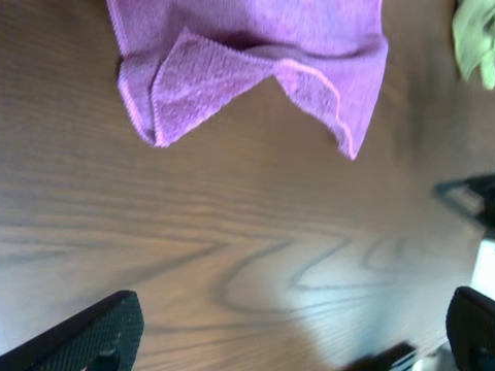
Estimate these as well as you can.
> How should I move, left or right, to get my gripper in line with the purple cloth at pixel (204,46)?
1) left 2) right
1) left
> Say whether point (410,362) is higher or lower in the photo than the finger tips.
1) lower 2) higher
1) lower
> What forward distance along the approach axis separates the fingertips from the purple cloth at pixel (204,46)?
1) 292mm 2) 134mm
2) 134mm
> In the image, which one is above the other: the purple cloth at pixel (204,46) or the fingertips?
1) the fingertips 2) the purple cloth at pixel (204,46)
2) the purple cloth at pixel (204,46)
